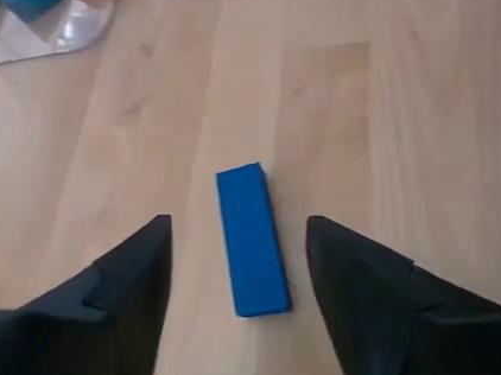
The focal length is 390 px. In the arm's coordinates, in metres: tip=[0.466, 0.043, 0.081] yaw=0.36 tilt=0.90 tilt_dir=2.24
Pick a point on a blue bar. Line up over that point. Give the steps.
Blue bar: at (249, 240)
Going straight down, the gripper lands at: (287, 288)
Error right in the image ≈ -0.015 m
Error up in the image ≈ 0.023 m
Image right, in the arm's axes = (cos(yaw), sin(yaw)) = (cos(0.36), sin(0.36)) = (0.936, 0.352)
Image up, in the arm's axes = (-sin(yaw), cos(yaw)) = (-0.352, 0.936)
Move = error right × image right + error up × image up = -0.015 × (0.936, 0.352) + 0.023 × (-0.352, 0.936) = (-0.022, 0.016) m
New position = tip + move = (0.466, 0.043) + (-0.022, 0.016) = (0.444, 0.059) m
Length of the move = √((-0.022)² + 0.016²) = 0.027 m
Lined up already (within 0.02 m)? 0.027 ≥ 0.02, so no
